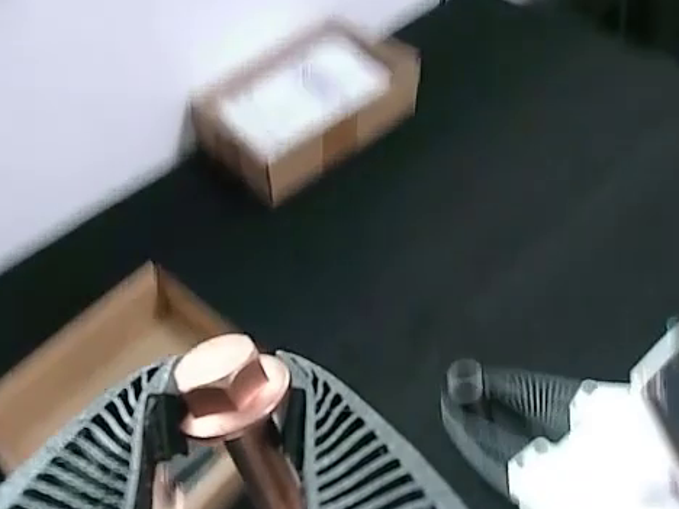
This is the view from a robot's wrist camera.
Given 600 mm, is pixel (140, 322) nearer the camera than that?
(A) No
(B) Yes
(B) Yes
Tell me the distance between the camera and pixel (560, 74).
(A) 419 mm
(B) 702 mm
(B) 702 mm
In the actual world, pixel (415, 100) is how far from pixel (560, 74)?
(A) 295 mm
(B) 163 mm
(B) 163 mm
distance from camera to pixel (45, 416)?
(A) 423 mm
(B) 203 mm
(C) 47 mm
(D) 97 mm
(A) 423 mm
Which lies at the greater depth: pixel (167, 70) or pixel (330, 50)?
(A) pixel (330, 50)
(B) pixel (167, 70)
(A) pixel (330, 50)
Next, the distance between pixel (330, 50) and pixel (167, 70).
(A) 177 mm
(B) 105 mm
(A) 177 mm
How much distance separates the camera from pixel (415, 100)?
(A) 426 mm
(B) 183 mm
(C) 279 mm
(D) 651 mm
(D) 651 mm
Looking at this photo, what's the depth of pixel (652, 337)?
(A) 709 mm
(B) 496 mm
(B) 496 mm
